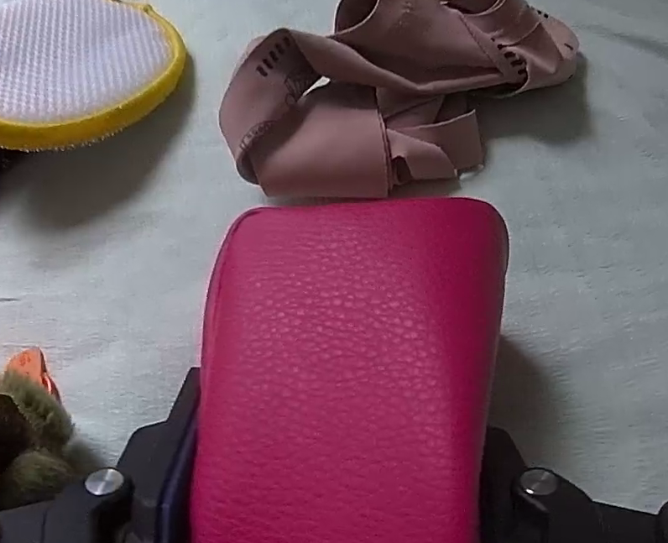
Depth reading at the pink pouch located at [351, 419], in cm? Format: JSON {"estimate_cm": 8.5}
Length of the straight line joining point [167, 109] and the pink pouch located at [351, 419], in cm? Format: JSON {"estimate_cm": 15.4}
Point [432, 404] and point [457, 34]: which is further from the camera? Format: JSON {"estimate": "point [457, 34]"}
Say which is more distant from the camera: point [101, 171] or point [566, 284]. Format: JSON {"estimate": "point [101, 171]"}
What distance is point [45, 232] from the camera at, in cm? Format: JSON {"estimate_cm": 16.7}
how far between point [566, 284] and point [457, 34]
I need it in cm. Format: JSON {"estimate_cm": 8.6}
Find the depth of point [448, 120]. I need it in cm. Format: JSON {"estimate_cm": 15.6}
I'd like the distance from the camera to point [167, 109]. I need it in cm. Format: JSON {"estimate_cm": 19.0}
